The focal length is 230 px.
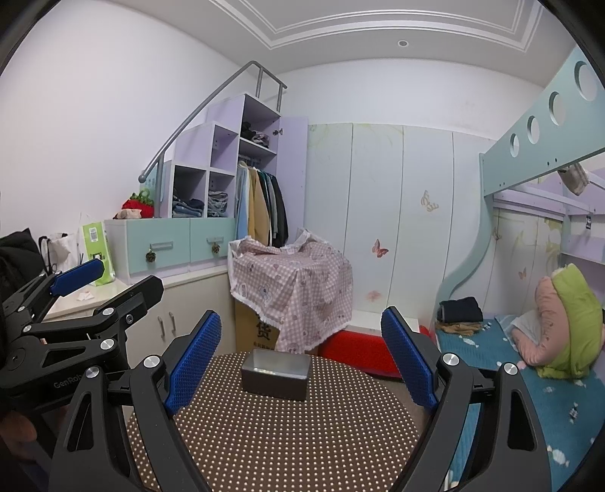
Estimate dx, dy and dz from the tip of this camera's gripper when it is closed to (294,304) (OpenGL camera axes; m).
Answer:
(-0.019, -0.216, -0.982)

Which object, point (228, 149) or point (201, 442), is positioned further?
point (228, 149)

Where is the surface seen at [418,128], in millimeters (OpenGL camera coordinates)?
(922, 947, -1437)

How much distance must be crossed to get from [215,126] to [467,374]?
152.5 centimetres

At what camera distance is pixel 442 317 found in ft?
4.143

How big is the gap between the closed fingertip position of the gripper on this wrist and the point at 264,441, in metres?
0.356

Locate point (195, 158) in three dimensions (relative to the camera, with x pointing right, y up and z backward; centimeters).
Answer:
(-63.2, 58.1, -126.4)

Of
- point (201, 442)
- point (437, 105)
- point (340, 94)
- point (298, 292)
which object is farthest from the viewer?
point (340, 94)

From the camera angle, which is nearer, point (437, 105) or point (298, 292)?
point (298, 292)

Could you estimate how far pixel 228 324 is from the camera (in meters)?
1.353

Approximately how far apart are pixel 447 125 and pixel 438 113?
0.425 feet

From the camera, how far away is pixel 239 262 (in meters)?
1.304

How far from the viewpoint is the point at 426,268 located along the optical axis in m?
1.537

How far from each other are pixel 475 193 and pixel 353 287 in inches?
46.31

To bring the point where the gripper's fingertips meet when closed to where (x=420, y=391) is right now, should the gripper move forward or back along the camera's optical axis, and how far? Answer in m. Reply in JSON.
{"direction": "back", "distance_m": 0.060}

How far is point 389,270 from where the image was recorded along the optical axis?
166.6cm

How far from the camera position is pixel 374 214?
5.489 ft

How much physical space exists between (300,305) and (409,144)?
140.5 centimetres

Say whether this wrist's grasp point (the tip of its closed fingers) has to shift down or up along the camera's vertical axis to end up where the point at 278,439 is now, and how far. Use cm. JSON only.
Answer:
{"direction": "down", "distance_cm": 29.9}

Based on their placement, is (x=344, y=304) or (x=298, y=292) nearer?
(x=298, y=292)

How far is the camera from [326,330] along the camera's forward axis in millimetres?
1418

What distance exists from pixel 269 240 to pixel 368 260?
0.755 meters

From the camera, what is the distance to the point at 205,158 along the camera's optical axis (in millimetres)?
1230

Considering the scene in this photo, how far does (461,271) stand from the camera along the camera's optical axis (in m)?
1.392

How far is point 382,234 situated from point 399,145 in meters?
0.703

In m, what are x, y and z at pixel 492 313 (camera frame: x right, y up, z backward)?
(1.505, -0.472, -1.296)

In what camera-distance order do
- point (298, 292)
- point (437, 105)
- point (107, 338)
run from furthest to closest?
point (437, 105)
point (298, 292)
point (107, 338)
